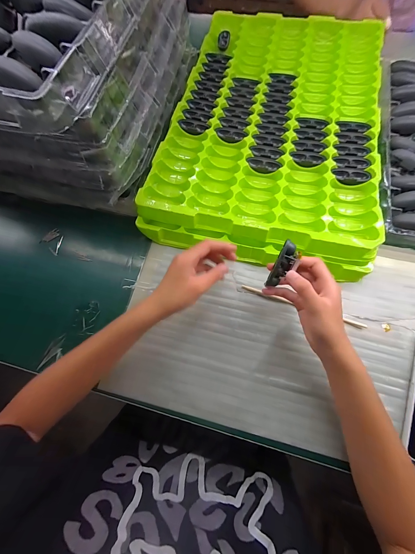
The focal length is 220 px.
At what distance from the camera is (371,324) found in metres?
0.34

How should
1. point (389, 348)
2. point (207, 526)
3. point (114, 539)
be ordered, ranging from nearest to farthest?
point (114, 539), point (207, 526), point (389, 348)

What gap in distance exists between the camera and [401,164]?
415 millimetres

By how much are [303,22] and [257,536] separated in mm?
938

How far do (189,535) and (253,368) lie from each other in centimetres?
19.2

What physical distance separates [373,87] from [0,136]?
2.186ft

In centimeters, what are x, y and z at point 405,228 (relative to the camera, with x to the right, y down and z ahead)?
(32.2, -7.8, 36.5)

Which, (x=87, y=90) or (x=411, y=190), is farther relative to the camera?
(x=411, y=190)

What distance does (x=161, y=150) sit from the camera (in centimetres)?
40.7

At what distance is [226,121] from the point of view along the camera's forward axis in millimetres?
453

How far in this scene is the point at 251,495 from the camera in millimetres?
314

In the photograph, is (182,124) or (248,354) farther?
(182,124)

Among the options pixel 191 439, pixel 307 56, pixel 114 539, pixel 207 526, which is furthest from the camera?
pixel 307 56

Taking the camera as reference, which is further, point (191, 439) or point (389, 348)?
point (191, 439)

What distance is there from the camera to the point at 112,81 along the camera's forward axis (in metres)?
0.31

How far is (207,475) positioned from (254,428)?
12.3cm

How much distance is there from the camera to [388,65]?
490 mm

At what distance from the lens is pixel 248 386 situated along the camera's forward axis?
321mm

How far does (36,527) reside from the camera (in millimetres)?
194

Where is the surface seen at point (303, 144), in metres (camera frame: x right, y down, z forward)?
(0.185, -0.253, 0.431)

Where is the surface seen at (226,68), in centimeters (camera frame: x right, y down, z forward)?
(4.3, -46.0, 49.8)

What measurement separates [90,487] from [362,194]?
1.872 feet

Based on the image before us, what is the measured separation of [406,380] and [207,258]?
0.33 m
